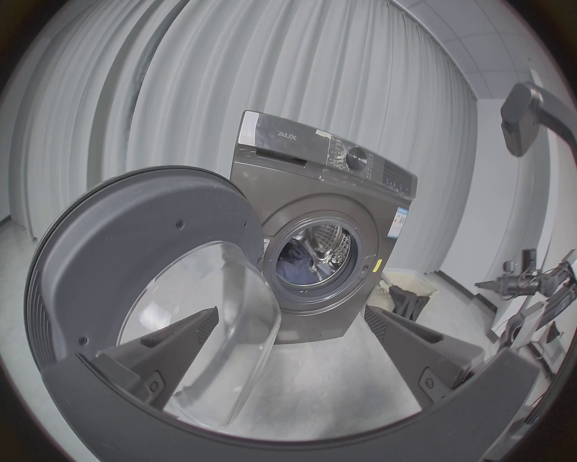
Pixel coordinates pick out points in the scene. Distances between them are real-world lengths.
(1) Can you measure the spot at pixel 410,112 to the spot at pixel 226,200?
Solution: 58.3 inches
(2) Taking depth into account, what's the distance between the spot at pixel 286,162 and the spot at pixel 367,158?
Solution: 8.9 inches
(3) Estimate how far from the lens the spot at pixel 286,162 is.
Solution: 13.6 inches
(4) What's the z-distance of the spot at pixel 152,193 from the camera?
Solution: 3.6 inches
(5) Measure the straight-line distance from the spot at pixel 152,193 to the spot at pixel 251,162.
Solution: 10.6 inches
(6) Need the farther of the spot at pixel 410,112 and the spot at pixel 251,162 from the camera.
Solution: The spot at pixel 410,112
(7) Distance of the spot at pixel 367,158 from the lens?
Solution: 14.8 inches
